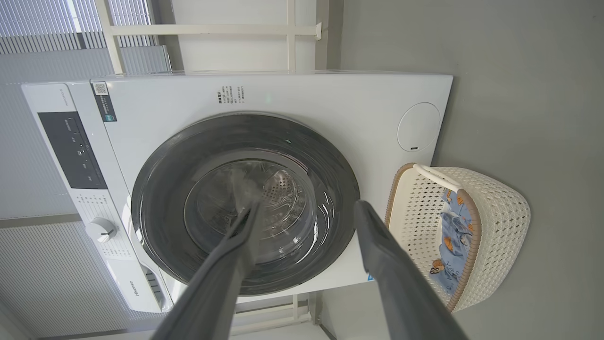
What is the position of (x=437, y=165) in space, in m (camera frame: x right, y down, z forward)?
(0.329, -0.009, 0.558)

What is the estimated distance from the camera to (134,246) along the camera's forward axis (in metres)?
0.517

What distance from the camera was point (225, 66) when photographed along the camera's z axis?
1.127 meters

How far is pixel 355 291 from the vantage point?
1127mm

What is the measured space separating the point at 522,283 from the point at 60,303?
2.358m

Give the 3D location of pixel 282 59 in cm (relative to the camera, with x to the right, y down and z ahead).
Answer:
(-9.1, -54.6, 115.8)

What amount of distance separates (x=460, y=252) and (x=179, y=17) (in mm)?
1334

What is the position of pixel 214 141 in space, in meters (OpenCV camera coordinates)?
(-0.145, -0.046, 0.391)

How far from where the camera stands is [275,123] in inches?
15.55

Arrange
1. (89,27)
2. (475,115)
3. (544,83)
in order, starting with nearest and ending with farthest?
1. (544,83)
2. (475,115)
3. (89,27)

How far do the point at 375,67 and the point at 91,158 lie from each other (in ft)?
2.648

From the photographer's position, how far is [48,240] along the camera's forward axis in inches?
51.61

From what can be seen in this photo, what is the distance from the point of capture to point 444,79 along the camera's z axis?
1.556 ft

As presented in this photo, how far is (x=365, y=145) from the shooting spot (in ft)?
1.639

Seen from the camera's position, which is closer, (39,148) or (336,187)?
(336,187)

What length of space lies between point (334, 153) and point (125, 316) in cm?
204.8

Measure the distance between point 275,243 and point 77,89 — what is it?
50.2 centimetres

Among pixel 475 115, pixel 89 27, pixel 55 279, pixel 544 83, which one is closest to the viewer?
pixel 544 83

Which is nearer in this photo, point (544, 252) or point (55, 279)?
point (544, 252)

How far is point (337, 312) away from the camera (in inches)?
56.97

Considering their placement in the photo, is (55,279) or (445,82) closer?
(445,82)

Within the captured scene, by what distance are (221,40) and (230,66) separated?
0.117m

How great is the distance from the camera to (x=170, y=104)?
0.393 metres
